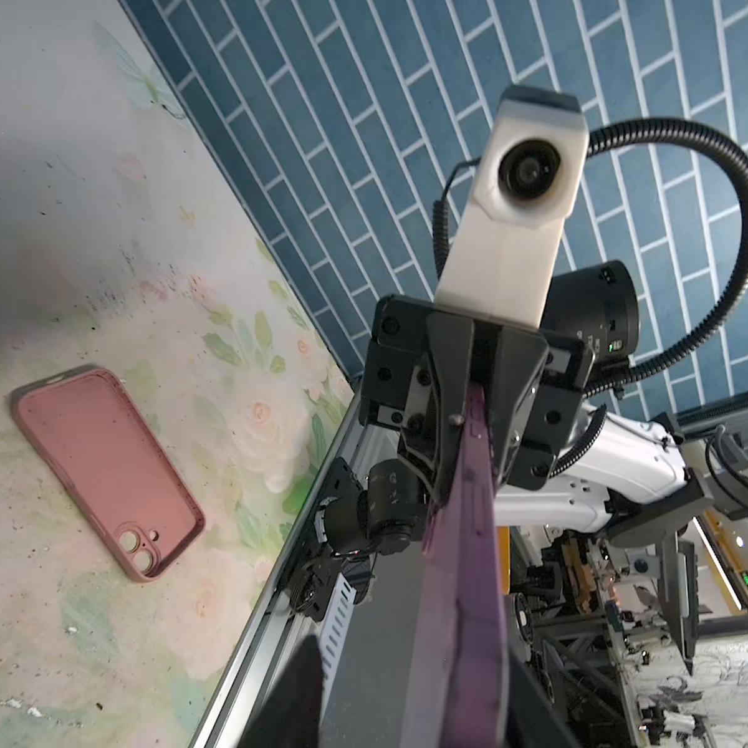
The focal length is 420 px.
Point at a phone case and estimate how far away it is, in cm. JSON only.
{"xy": [76, 416], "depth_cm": 30.9}
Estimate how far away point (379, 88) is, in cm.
54.2
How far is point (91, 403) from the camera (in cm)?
32.1
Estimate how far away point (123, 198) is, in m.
0.407
